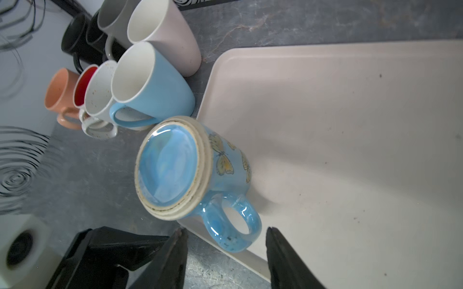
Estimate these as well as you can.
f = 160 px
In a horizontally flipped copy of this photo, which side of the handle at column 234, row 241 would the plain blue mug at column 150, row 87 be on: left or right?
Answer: right
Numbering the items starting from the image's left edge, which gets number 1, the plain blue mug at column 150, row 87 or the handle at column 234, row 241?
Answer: the plain blue mug
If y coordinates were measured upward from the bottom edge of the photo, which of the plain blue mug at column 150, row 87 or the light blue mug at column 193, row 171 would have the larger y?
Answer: the plain blue mug
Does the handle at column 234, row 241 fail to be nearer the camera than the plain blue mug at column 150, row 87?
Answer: no
